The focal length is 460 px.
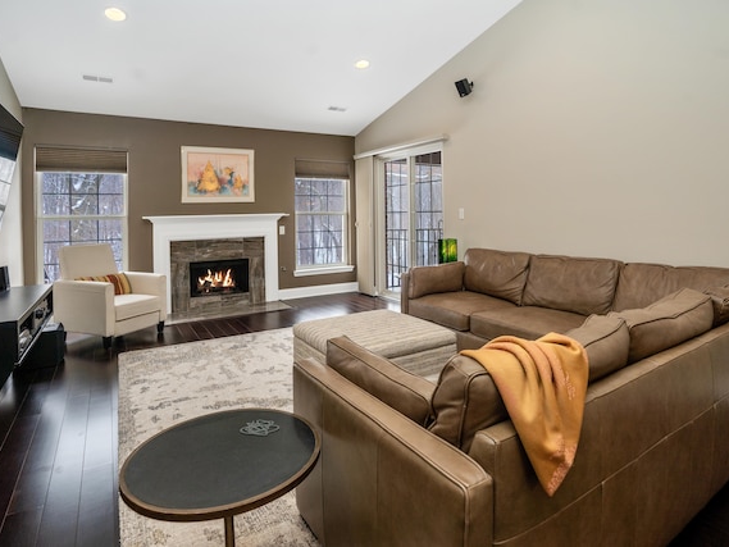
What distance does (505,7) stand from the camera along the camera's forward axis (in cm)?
443

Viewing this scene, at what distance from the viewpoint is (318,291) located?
726 centimetres

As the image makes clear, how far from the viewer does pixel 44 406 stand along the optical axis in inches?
123

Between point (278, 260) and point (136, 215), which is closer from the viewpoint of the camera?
point (136, 215)

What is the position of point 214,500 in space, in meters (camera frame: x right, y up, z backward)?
(-0.39, -0.59, -1.21)

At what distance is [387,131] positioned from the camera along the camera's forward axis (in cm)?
651

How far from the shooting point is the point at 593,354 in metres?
1.35

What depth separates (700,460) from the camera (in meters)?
1.72

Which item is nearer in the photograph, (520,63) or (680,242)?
(680,242)

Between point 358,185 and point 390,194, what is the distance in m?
0.74

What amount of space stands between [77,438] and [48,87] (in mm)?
3923

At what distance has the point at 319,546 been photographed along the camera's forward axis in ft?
5.83

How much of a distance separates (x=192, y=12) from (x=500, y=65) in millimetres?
2920

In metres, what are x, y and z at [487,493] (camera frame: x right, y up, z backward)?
(0.27, -0.47, -0.99)

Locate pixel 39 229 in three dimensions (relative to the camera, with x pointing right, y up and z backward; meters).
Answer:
(-3.75, 0.50, -5.36)

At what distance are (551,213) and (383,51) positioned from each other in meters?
2.47

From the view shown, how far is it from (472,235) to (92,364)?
155 inches

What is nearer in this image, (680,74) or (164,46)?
(680,74)

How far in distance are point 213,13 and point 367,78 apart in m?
2.02

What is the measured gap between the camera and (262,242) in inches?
258

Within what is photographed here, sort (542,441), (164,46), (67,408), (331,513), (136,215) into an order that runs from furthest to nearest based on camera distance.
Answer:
(136,215) → (164,46) → (67,408) → (331,513) → (542,441)

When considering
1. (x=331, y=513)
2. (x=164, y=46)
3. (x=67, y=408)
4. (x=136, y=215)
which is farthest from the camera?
(x=136, y=215)

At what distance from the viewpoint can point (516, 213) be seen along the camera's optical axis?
15.1ft
